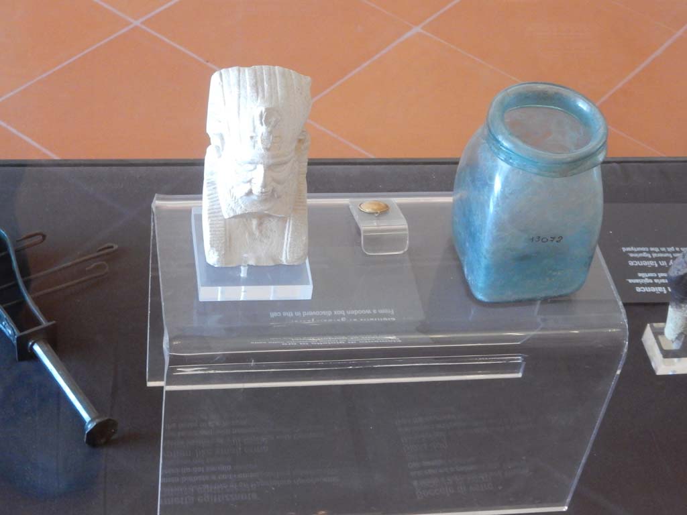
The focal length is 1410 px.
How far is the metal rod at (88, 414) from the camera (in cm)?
88.4
